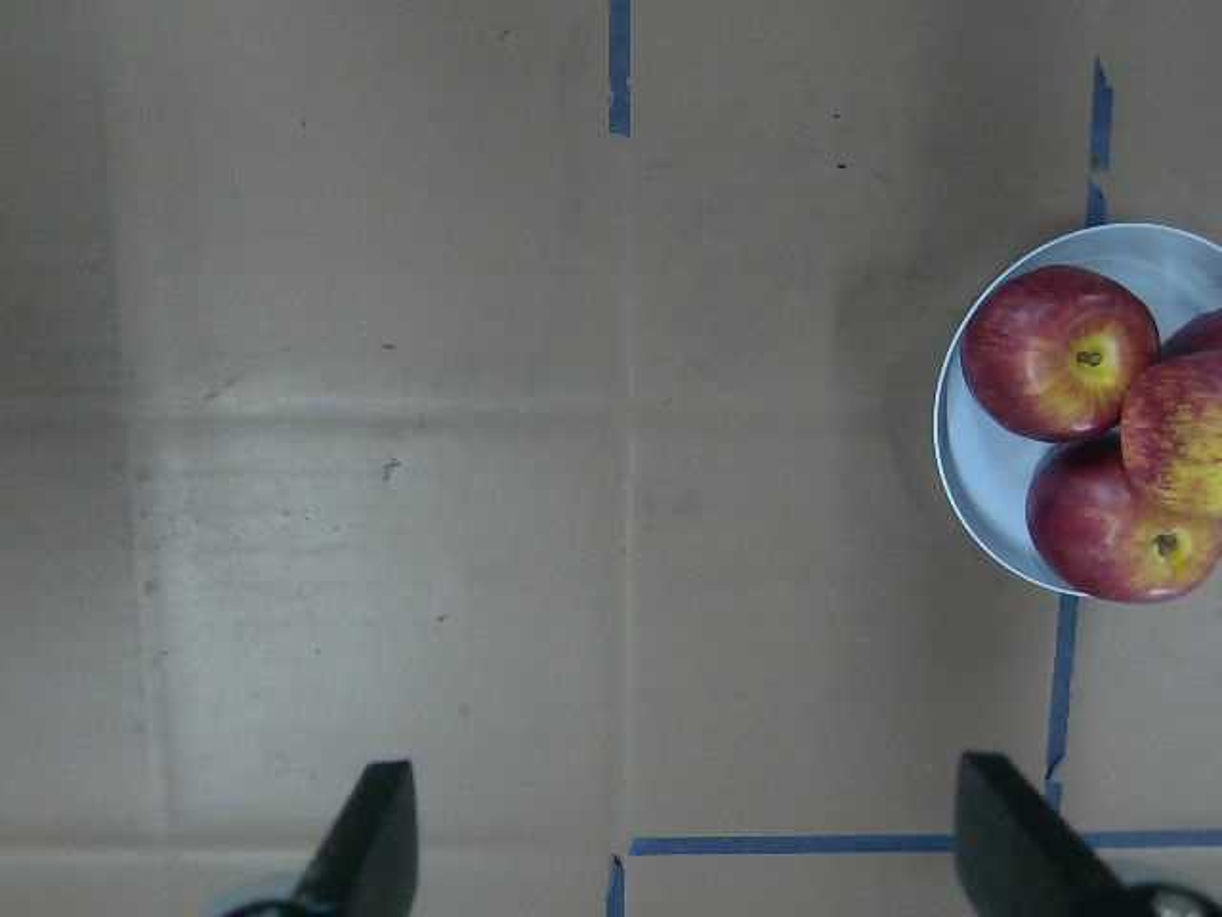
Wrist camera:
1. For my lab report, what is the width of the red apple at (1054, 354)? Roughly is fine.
70 mm.
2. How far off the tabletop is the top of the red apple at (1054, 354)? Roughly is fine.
71 mm.
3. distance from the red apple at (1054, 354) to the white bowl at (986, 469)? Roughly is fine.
85 mm.
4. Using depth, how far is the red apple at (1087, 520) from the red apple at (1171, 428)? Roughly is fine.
57 mm.
